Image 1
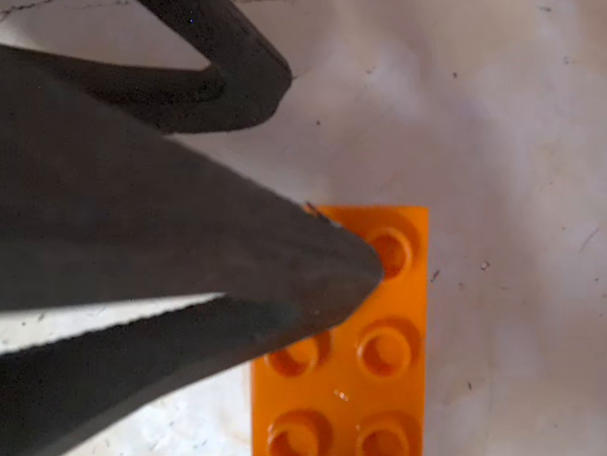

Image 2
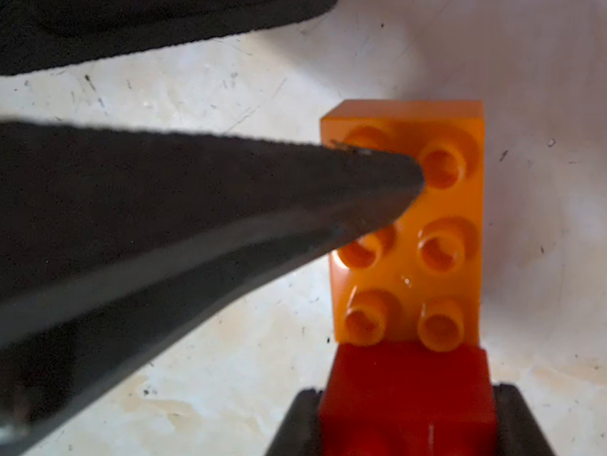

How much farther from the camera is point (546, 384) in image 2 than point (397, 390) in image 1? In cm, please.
7
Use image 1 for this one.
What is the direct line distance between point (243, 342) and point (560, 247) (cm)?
12
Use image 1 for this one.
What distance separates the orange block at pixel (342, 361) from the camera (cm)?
10
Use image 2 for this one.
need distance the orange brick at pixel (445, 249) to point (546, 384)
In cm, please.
10
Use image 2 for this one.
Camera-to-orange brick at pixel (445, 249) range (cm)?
9
